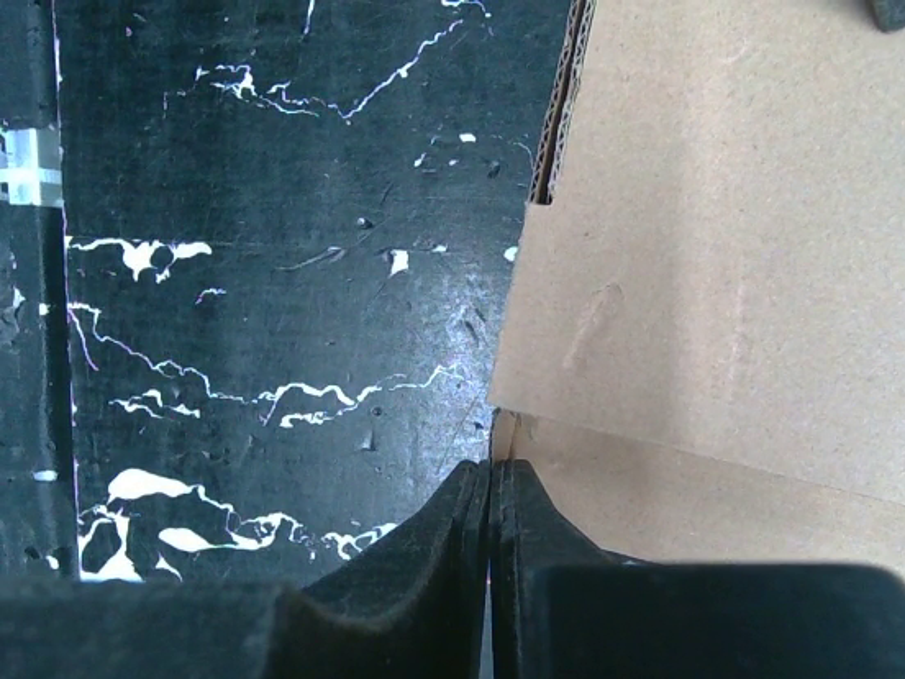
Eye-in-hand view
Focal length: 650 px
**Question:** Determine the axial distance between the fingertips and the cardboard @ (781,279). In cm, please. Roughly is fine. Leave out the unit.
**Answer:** 1

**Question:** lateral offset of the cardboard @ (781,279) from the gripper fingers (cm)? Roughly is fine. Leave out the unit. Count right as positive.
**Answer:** 6

